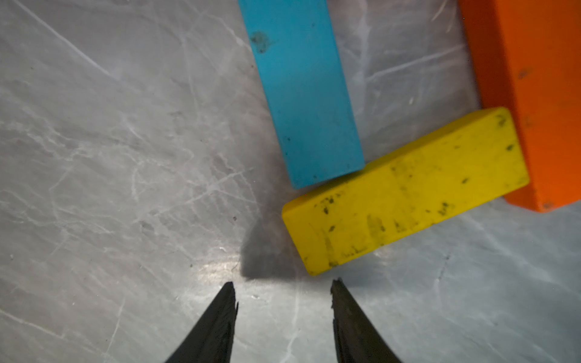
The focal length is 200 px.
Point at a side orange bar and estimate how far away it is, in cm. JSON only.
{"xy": [523, 35], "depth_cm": 6.9}
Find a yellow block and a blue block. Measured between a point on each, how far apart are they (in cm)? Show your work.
Yellow block: pixel (461, 167), depth ≈ 7.7 cm
Blue block: pixel (289, 28), depth ≈ 7.2 cm
Offset in the image plane ≈ 8.0 cm
Depth offset = 7.7 - 7.2 = 0.5 cm
Total distance = √(offset in the image plane² + depth offset²) = √(8.0² + 0.5²) = 8.0 cm
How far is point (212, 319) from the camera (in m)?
0.071
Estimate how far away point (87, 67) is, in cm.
9.3
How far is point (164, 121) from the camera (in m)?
0.095
